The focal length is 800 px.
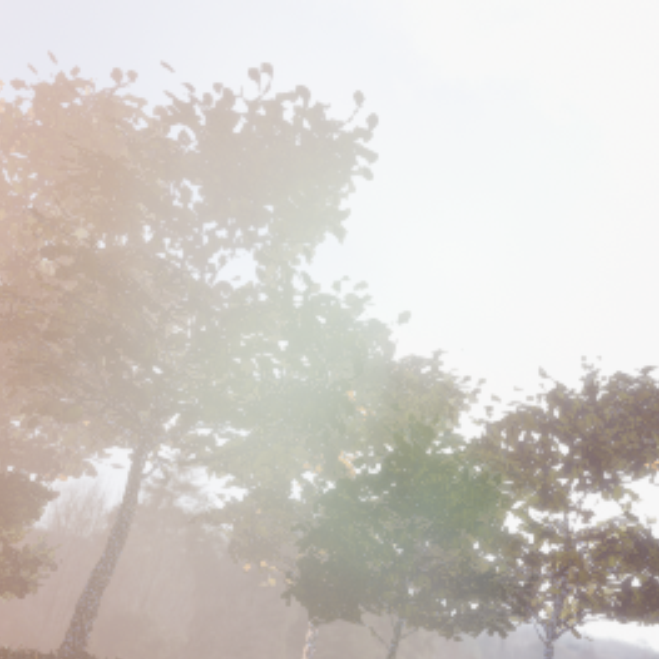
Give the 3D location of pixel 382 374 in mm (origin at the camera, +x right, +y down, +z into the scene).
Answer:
(3030, 2142, 41997)

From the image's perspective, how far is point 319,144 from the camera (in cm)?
3756

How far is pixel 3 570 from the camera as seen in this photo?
1527 inches

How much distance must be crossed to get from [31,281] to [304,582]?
100 feet

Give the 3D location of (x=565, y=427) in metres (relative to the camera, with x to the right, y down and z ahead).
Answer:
(12.35, 4.89, 40.55)

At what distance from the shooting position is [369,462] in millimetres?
49736

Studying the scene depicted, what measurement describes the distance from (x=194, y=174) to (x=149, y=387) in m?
9.80

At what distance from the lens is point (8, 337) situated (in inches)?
1467

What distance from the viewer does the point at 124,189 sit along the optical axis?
38490 millimetres

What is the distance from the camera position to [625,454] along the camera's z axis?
4182 centimetres

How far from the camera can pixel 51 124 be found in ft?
172

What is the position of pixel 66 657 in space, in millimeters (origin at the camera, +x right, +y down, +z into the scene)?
(-9658, 12316, 33895)

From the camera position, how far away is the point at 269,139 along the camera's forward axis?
37.1 m

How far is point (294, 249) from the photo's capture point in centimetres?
4366
